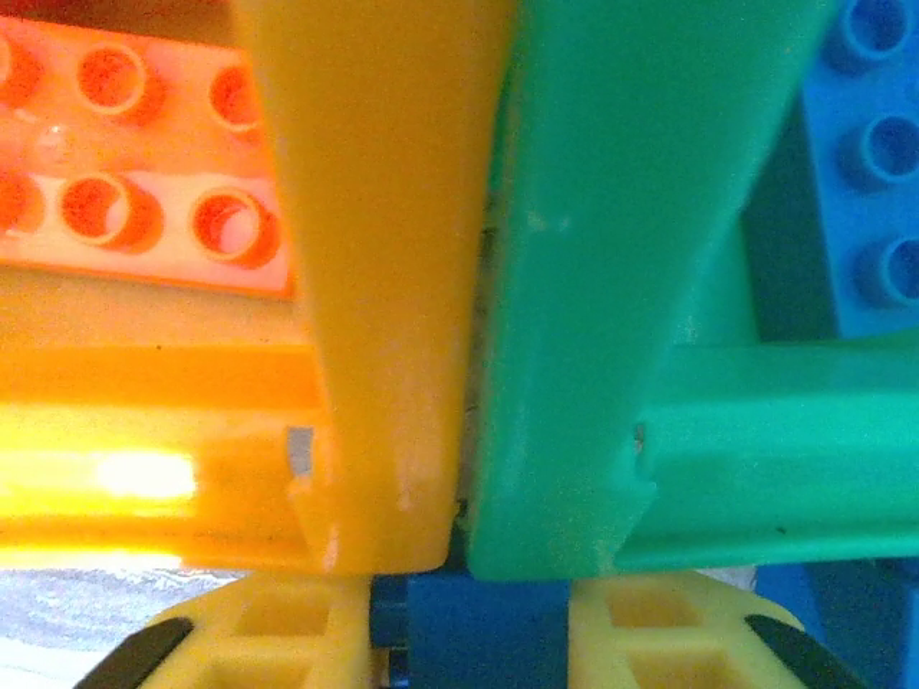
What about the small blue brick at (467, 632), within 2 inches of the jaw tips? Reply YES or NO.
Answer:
YES
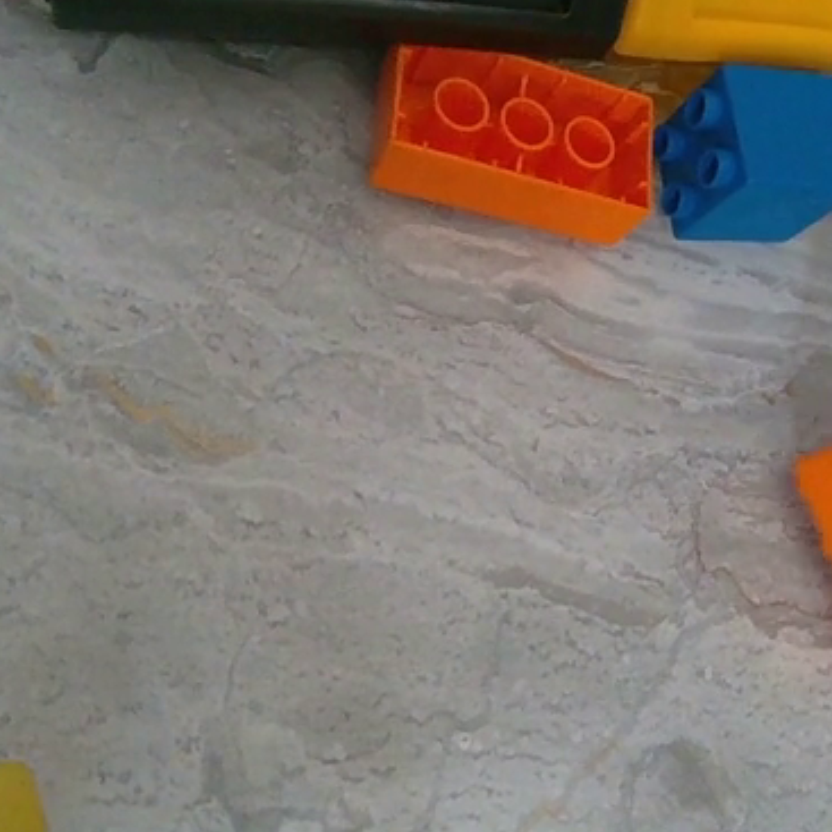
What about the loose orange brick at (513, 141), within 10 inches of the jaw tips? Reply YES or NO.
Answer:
YES
